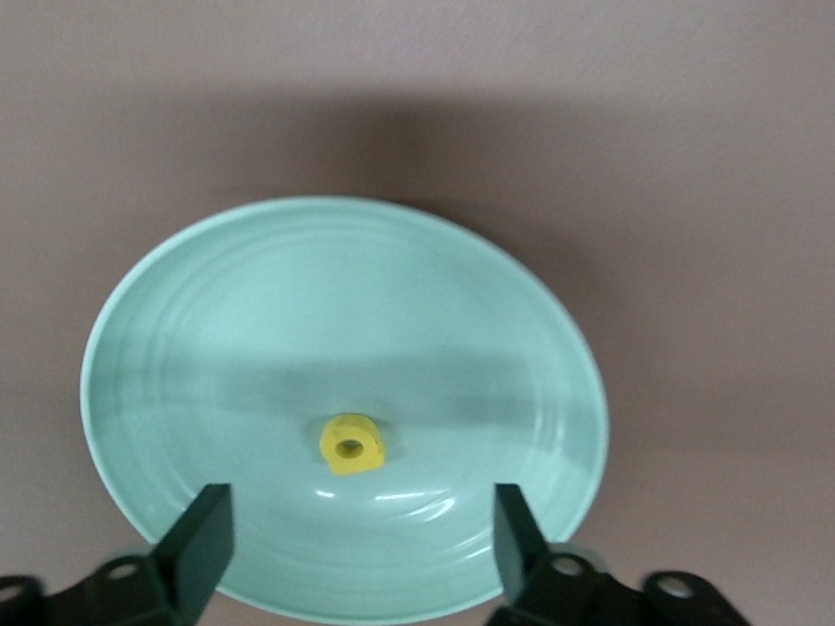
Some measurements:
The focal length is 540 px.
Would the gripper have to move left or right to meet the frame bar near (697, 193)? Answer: I can't find the frame bar in this picture.
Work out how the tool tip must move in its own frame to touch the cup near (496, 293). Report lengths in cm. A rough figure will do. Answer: The camera can't see the cup from here.
